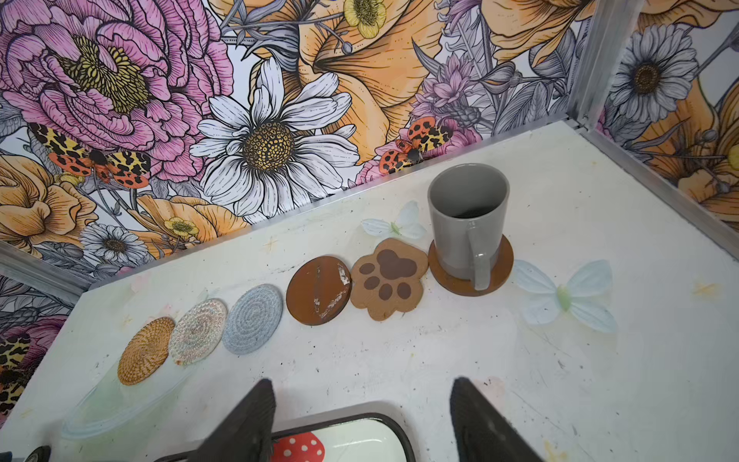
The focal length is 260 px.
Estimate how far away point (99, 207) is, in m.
0.525
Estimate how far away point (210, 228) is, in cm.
60.2
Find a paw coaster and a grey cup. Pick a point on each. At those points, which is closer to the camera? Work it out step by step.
Paw coaster: at (388, 280), depth ≈ 38.2 cm
Grey cup: at (466, 223), depth ≈ 25.6 cm
Depths: 25.6 < 38.2
Closer: grey cup
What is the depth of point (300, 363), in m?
0.360
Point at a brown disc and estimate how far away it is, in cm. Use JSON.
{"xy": [318, 290], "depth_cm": 40.5}
